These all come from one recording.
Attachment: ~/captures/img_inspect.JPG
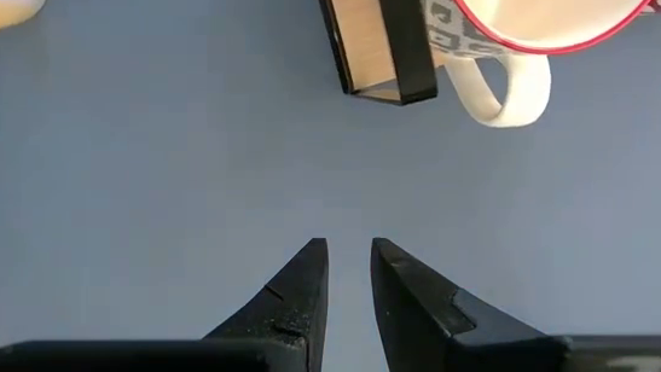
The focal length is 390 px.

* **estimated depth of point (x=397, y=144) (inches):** 11.5
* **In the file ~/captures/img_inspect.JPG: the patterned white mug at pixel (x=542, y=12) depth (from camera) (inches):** 5.4
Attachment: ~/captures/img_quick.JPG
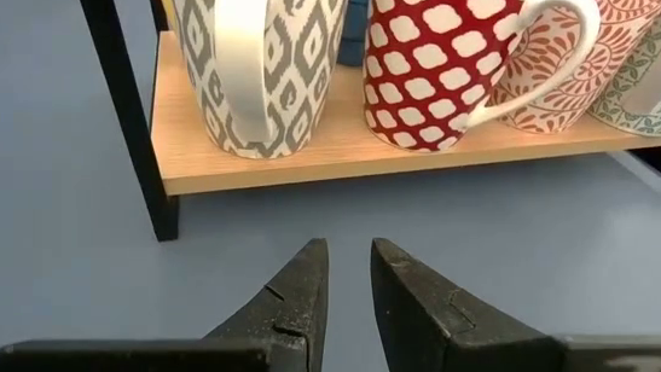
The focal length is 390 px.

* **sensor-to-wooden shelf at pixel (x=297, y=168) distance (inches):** 8.7
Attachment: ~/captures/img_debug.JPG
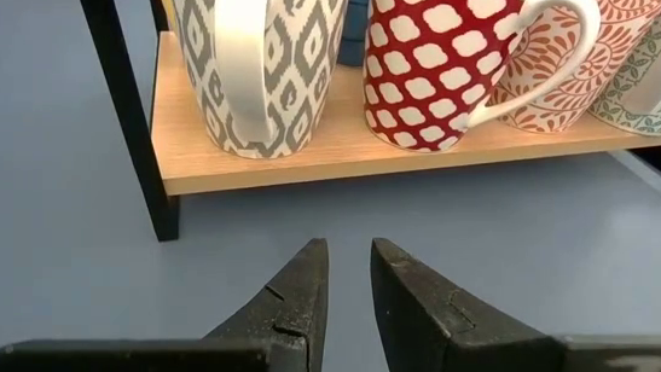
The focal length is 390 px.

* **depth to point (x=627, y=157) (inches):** 13.5
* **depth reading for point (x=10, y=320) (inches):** 7.0
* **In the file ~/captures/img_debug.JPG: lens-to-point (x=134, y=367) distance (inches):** 1.3
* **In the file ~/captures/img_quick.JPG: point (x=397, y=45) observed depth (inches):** 7.9
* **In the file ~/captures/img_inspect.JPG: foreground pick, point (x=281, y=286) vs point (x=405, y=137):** point (x=281, y=286)
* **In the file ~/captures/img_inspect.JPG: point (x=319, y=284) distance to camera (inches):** 3.0
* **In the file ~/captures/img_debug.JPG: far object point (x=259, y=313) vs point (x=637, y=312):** point (x=637, y=312)
